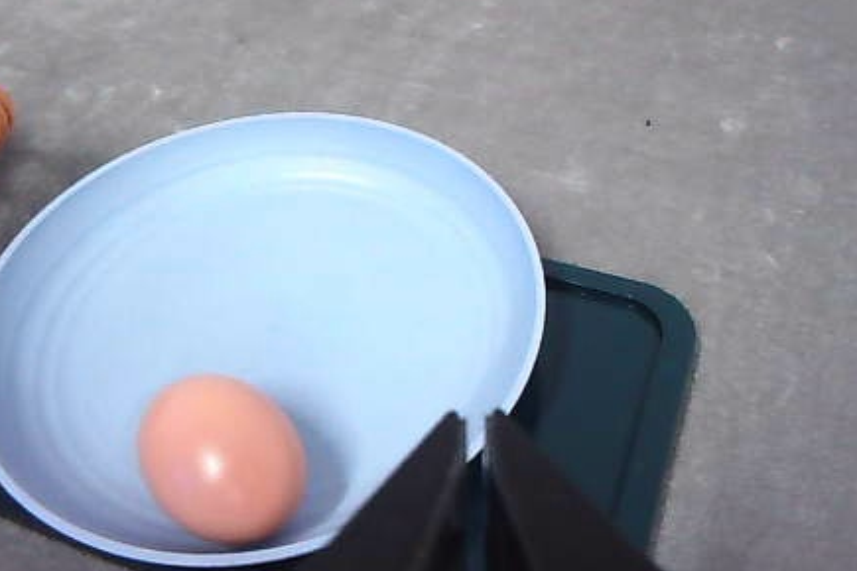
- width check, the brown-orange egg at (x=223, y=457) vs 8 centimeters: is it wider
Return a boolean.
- false
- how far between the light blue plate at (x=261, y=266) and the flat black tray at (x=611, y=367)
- 14.3 centimeters
